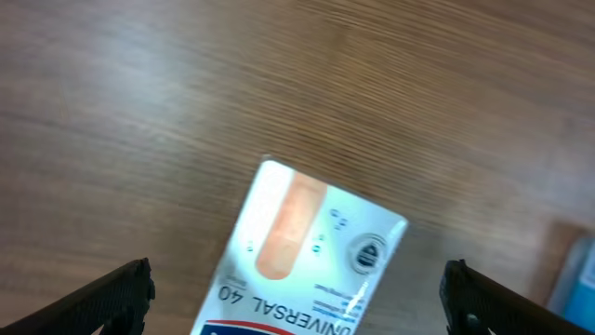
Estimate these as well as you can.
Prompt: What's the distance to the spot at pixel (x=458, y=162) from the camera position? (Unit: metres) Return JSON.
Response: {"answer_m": 0.197}

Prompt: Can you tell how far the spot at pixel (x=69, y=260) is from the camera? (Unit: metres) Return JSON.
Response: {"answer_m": 0.171}

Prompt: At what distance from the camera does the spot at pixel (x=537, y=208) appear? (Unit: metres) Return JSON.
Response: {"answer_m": 0.208}

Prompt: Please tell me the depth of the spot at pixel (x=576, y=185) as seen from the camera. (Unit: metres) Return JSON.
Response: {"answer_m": 0.210}

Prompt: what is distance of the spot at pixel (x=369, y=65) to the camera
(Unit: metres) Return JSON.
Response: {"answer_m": 0.183}

